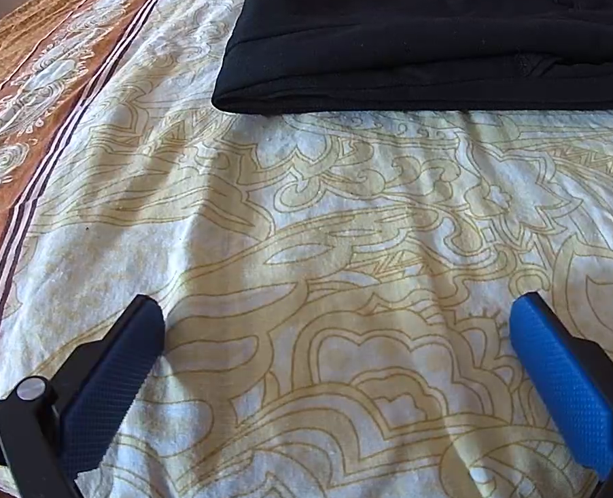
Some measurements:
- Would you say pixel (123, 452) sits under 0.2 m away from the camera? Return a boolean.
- true
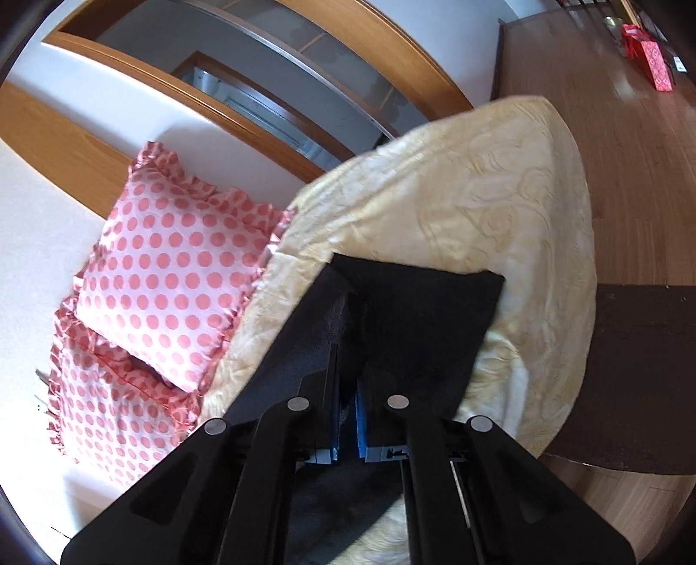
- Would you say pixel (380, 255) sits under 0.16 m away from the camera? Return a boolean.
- false
